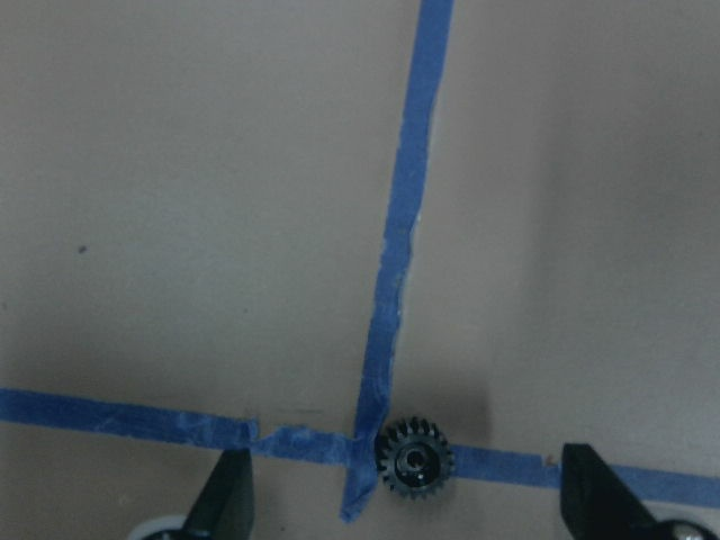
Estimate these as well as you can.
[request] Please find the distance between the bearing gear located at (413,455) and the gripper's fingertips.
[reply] 5 mm.
